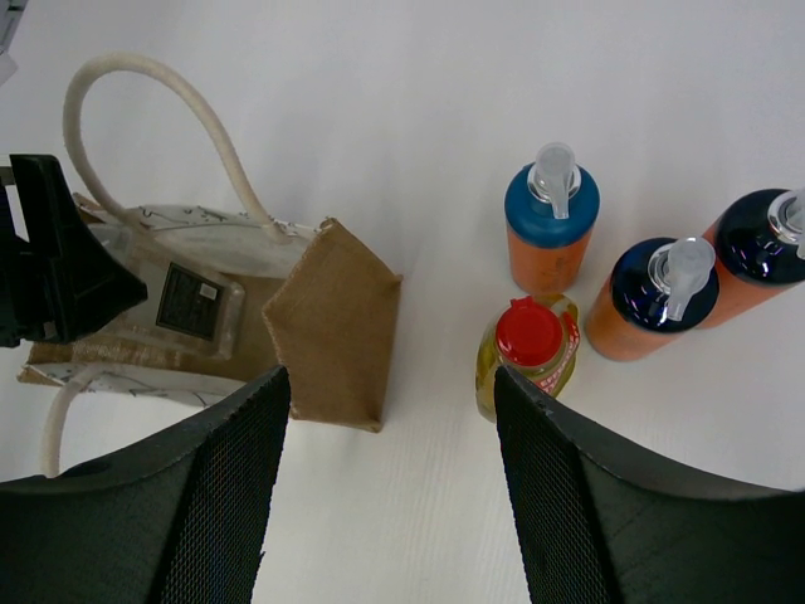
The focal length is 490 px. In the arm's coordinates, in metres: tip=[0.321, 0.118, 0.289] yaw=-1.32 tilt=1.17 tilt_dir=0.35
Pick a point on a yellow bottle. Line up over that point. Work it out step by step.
Yellow bottle: pixel (528, 354)
Spot straight below the gripper: (470, 421)
Offset right in the picture ≈ 0.044 m
Offset up in the picture ≈ 0.017 m
Picture right, in the arm's axes = (cos(yaw), sin(yaw)) = (cos(-1.32), sin(-1.32)) = (0.248, -0.969)
Picture up, in the arm's axes = (-sin(yaw), cos(yaw)) = (0.969, 0.248)
Move = offset right × picture right + offset up × picture up = 0.044 × (0.248, -0.969) + 0.017 × (0.969, 0.248) = (0.027, -0.038) m
New position = tip + move = (0.321, 0.118) + (0.027, -0.038) = (0.348, 0.080) m
Length of the move = √(0.027² + (-0.038)²) = 0.047 m
Lined up to begin with (within 0.02 m)? 0.047 ≥ 0.02, so no
